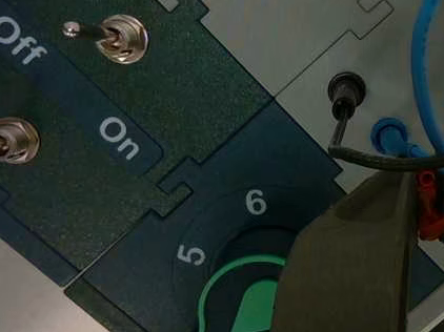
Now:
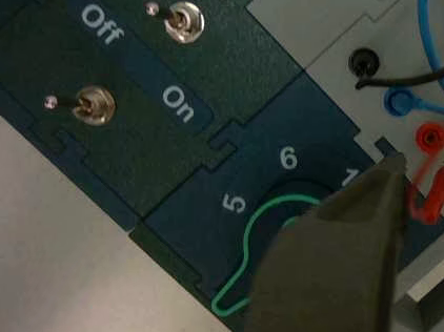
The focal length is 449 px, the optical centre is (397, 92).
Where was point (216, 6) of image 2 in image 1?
[162, 20]
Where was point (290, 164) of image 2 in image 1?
[258, 209]
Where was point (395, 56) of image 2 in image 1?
[385, 82]
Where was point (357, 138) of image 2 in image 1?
[338, 178]
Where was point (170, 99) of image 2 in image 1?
[109, 132]
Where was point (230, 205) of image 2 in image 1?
[187, 257]
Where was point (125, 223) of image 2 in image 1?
[59, 277]
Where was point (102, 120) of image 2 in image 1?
[23, 158]
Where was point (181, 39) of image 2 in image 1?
[120, 60]
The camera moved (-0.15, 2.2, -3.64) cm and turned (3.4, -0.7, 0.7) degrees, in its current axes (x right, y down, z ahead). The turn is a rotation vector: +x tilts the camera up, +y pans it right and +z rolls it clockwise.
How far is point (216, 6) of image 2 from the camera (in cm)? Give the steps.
Match in image 1: (162, 20)
Lens distortion: small
Without the rotation = (162, 20) rotated by (-3.4, 0.7, -0.7) degrees = (170, 50)
Parallax in x = 170 − 216 = -46 px
Pixels from centre = 170 − 397 = -227 px
Depth = (focal length × move right − pixels from centre × move ahead) / parallax = (449 × (-0.15) − (-227) × (-3.64)) / (-46) = (-67.35 − 826.28) / (-46) = -893.63 / (-46) = 19.4 cm
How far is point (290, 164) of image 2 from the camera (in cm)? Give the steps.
Match in image 1: (258, 209)
Lens distortion: small
Without the rotation = (258, 209) rotated by (-3.4, 0.7, -0.7) degrees = (263, 239)
Parallax in y = 239 − 164 = 75 px
Pixels from centre = 239 − 92 = 147 px
Depth = (focal length × move down − pixels from centre × move ahead) / parallax = (449 × 2.2 − 147 × (-3.64)) / 75 = (987.8 − (-535.08)) / 75 = 1522.88 / 75 = 20.3 cm
